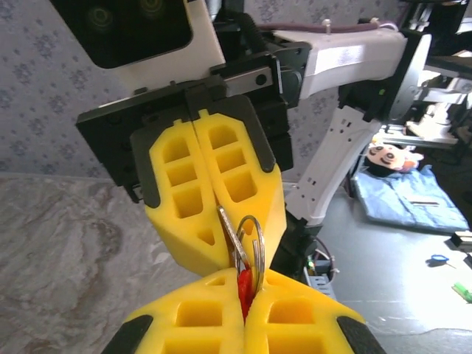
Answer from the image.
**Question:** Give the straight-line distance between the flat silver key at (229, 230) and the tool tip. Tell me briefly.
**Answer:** Close to 1.8 cm.

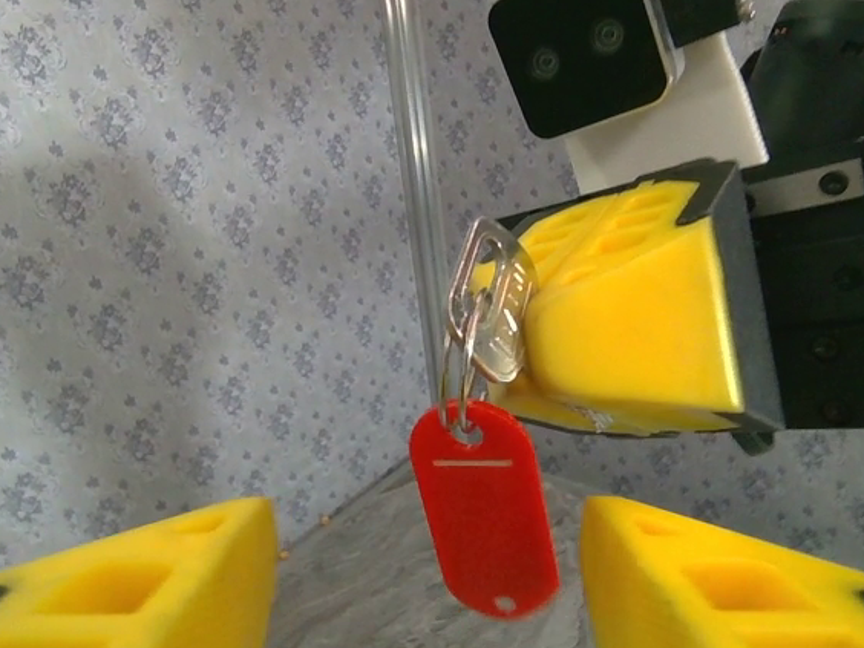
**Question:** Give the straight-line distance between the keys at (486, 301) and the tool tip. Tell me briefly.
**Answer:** Close to 3.7 cm.

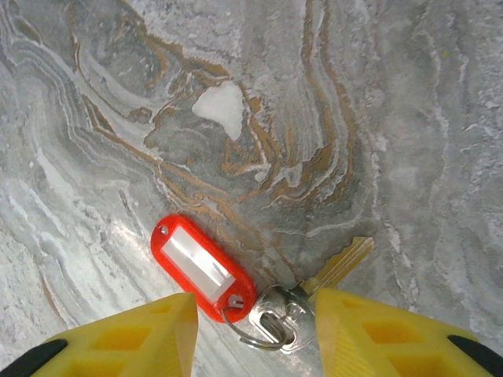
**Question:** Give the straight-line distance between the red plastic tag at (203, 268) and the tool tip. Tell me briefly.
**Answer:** Close to 3.1 cm.

